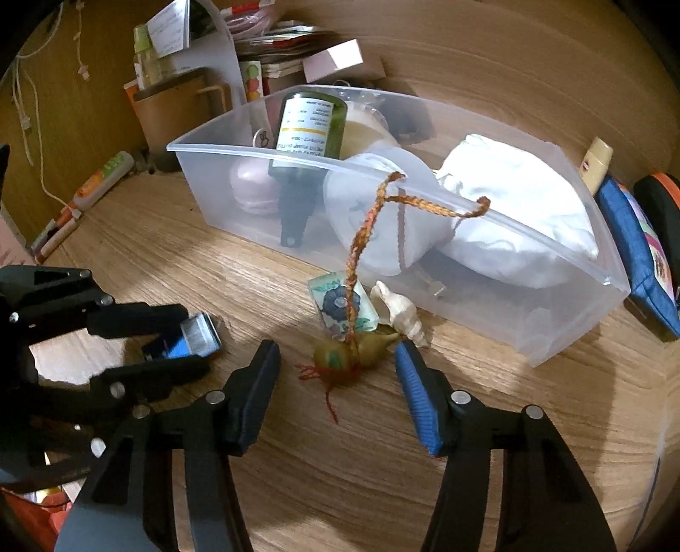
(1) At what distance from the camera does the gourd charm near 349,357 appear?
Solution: Approximately 113 mm.
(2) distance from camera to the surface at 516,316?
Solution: About 104 mm.
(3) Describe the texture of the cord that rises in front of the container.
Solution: The cord is braided, in orange-brown strands.
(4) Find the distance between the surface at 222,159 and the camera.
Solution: Around 118 mm.
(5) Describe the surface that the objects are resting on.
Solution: The objects are resting on a light brown wooden surface.
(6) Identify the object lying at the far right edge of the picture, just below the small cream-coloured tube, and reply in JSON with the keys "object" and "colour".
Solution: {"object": "zippered pouch", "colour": "blue"}
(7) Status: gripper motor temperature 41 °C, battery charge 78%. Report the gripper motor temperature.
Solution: 41 °C
